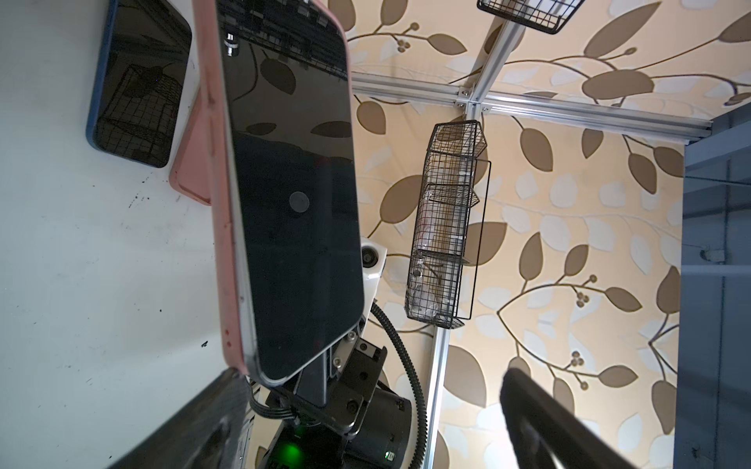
Question: With columns numbered from the left edge, is the column shift that would bring the pink case at (212, 95) to the centre positive or negative?
Answer: Positive

Question: Starting from the middle of the photo, should the arm slide right or left to avoid the pink case at (212, 95)?
Answer: Right

